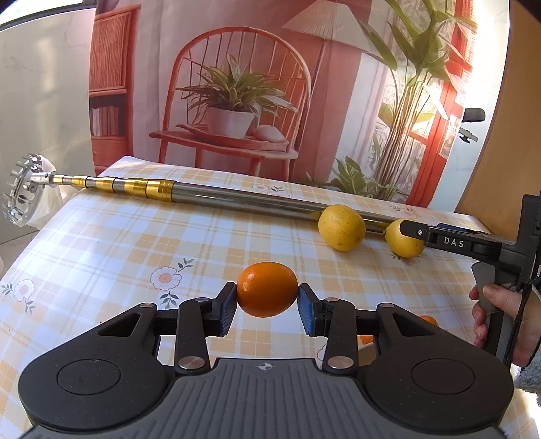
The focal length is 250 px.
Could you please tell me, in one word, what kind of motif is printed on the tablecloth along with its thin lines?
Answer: Floral
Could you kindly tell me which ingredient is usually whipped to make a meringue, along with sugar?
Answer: Egg whites
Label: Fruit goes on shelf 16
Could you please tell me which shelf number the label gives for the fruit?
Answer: The label says the fruit goes on shelf 16.
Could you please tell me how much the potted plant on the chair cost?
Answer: I'm sorry, but I can't tell the plant's price from the photo.
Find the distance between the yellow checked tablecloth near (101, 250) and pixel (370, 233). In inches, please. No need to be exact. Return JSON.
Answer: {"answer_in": 14}
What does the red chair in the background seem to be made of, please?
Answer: The chair seems to be made of painted wood.
